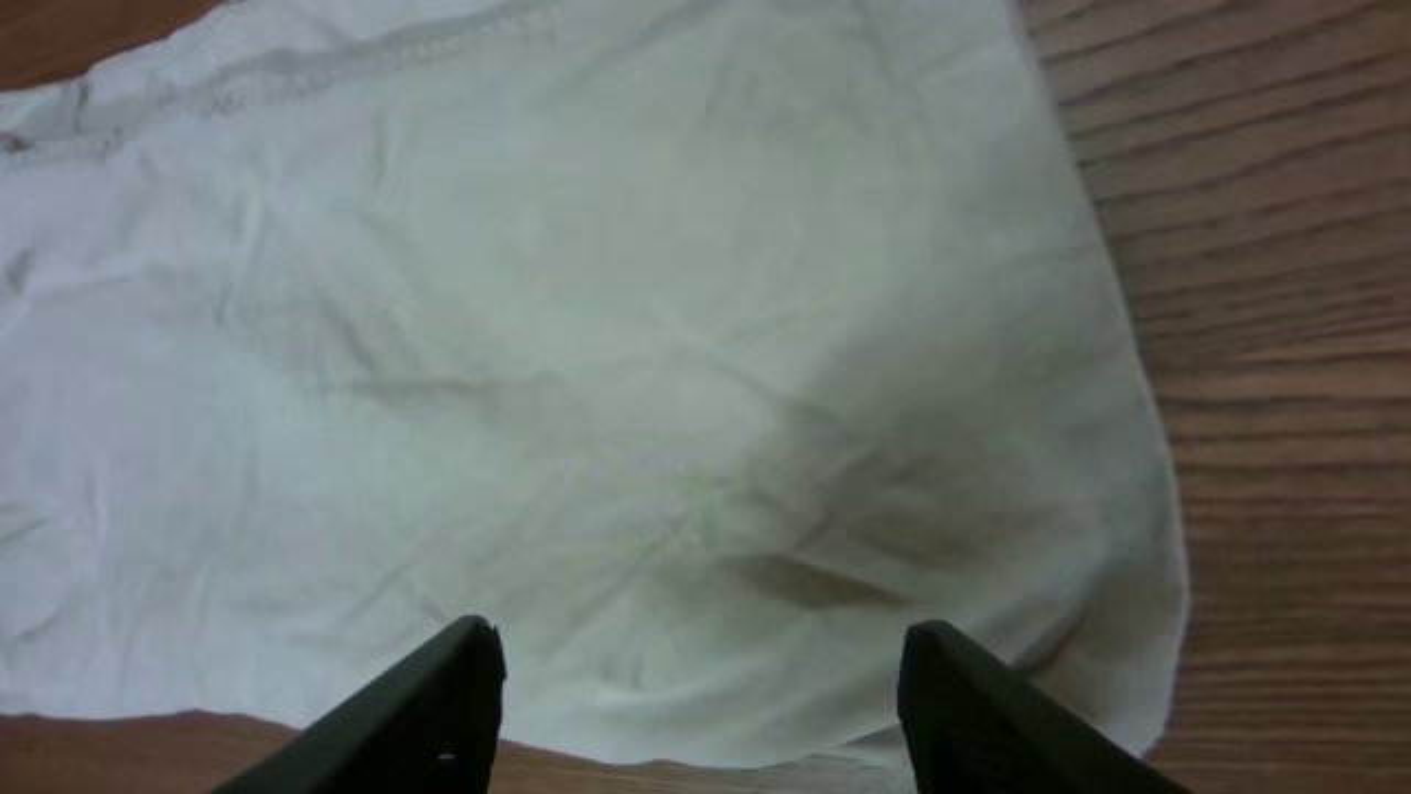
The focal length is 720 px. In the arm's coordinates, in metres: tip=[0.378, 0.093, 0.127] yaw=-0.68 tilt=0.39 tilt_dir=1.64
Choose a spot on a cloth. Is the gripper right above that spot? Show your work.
Cloth: pixel (565, 318)
Where the gripper would land: (819, 444)
Gap right in the image: about -0.087 m
Gap up in the image: about 0.038 m
Image right, in the arm's axes = (cos(yaw), sin(yaw)) = (cos(-0.68), sin(-0.68)) = (0.778, -0.629)
Image up, in the arm's axes = (-sin(yaw), cos(yaw)) = (0.629, 0.778)
Move = gap right * image right + gap up * image up = -0.087 * (0.778, -0.629) + 0.038 * (0.629, 0.778) = (-0.044, 0.084) m
New position = tip + move = (0.378, 0.093) + (-0.044, 0.084) = (0.334, 0.177) m
Distance to move = sqrt((-0.044)^2 + 0.084^2) = 0.095 m
Lined up (within 0.02 m)? 0.095 >= 0.02, so no
